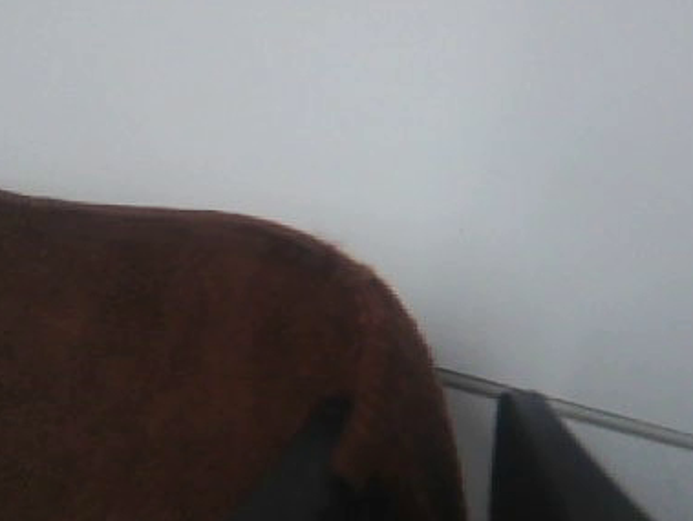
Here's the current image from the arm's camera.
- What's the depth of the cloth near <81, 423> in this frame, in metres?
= 0.205
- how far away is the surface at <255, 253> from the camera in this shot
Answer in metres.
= 0.212
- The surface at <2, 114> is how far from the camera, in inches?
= 9.3
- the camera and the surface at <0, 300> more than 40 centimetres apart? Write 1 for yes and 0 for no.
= 0
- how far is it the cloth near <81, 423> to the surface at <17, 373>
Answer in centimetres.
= 2.0
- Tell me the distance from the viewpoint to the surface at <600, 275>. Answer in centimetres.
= 20.3
